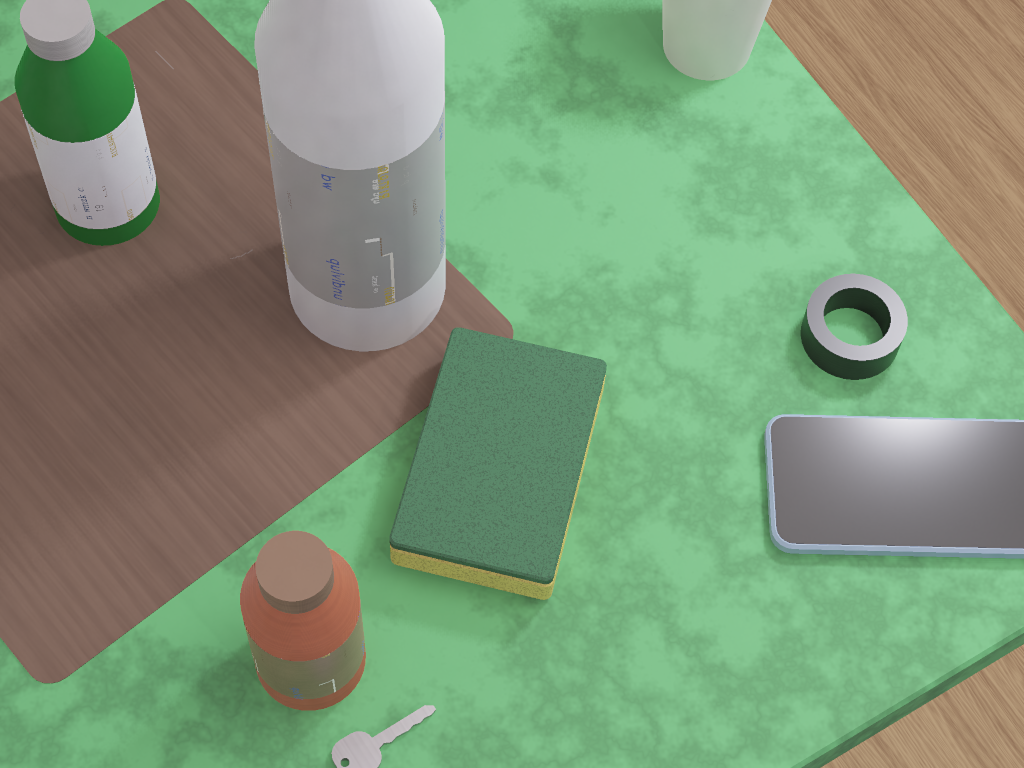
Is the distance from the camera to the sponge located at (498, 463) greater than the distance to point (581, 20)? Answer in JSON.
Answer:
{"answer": false}
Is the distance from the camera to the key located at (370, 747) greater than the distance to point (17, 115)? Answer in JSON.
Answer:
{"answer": false}
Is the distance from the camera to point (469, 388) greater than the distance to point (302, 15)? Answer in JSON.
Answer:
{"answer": true}
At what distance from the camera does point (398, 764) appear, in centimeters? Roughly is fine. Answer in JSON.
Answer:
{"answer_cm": 82}
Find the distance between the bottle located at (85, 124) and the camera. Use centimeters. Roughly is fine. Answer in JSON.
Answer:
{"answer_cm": 85}
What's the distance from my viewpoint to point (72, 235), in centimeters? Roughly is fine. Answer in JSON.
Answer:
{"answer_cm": 94}
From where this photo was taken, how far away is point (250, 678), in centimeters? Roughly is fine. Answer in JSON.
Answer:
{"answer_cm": 84}
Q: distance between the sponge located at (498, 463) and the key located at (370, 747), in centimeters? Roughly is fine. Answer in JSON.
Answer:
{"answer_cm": 14}
